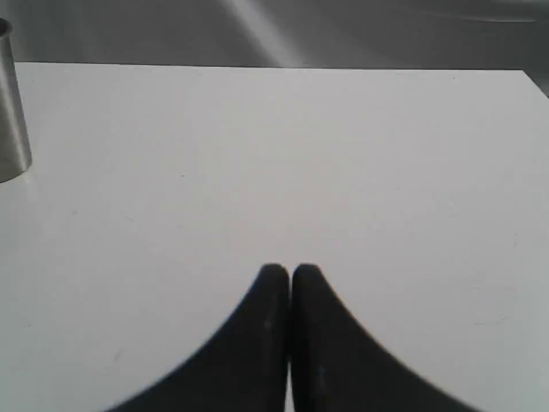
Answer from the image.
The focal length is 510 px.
Give me the range from the camera to the point at (353, 265). Roughly is fine. -> approx. 0.38 m
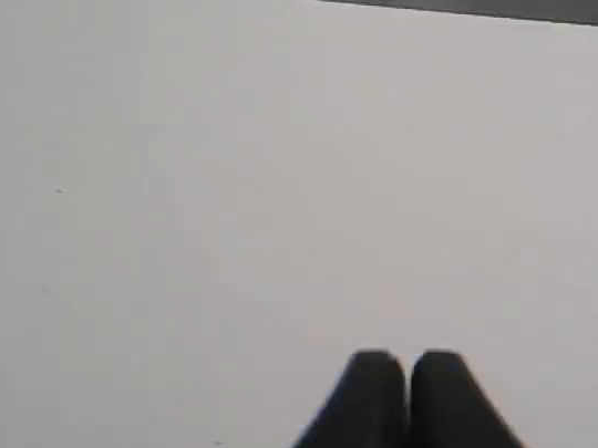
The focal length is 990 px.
Give me the range from the camera to the point at (7, 376). Roughly is fine. -> approx. 0.37 m
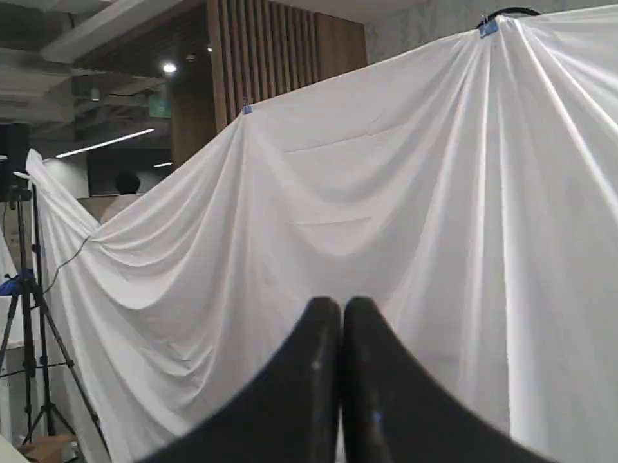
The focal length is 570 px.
Give me the range from the camera to the point at (521, 256). Roughly is fine. -> approx. 0.94 m
